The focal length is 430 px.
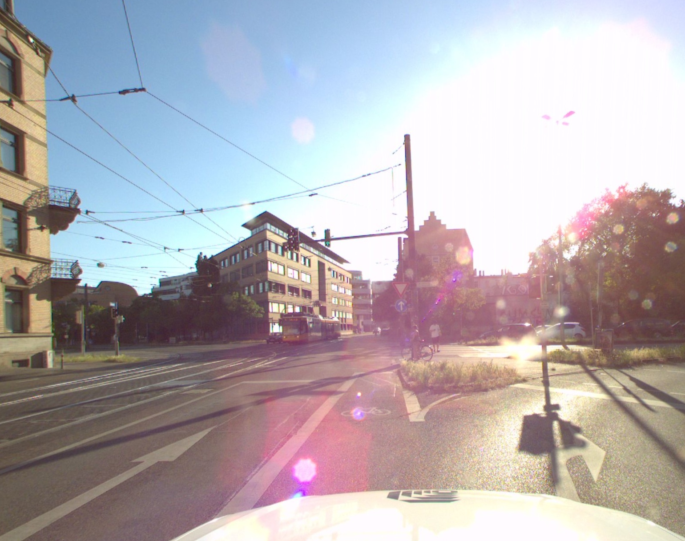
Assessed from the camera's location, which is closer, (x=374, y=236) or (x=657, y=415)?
(x=657, y=415)

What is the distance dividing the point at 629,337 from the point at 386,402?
22.2 metres

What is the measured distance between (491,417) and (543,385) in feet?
13.4

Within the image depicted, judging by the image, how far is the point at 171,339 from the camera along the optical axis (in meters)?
79.7

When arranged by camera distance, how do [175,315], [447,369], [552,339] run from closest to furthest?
1. [447,369]
2. [552,339]
3. [175,315]

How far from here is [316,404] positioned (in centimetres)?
837

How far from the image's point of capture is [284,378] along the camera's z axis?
42.7 ft

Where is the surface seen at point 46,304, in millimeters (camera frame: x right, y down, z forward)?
(-13727, 1799, 23252)

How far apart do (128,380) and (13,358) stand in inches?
381

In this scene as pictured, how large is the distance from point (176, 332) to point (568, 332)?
70362mm

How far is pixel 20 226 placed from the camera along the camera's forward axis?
74.1 ft

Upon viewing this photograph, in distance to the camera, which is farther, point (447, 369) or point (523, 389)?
point (447, 369)

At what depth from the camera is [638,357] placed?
13714 mm

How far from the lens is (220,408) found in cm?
821

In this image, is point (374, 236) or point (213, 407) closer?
point (213, 407)

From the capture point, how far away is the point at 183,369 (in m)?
18.4

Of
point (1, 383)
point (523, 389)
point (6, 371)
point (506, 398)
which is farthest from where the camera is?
point (6, 371)

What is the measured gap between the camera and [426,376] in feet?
34.1

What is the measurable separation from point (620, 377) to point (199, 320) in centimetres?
7406

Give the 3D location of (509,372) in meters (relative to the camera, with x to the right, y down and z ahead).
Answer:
(4.71, 2.81, 11.30)

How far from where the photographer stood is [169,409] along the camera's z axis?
829cm

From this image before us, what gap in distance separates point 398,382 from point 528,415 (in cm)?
510

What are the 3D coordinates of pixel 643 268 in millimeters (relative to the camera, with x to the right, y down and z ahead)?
(38040, -532, 49328)
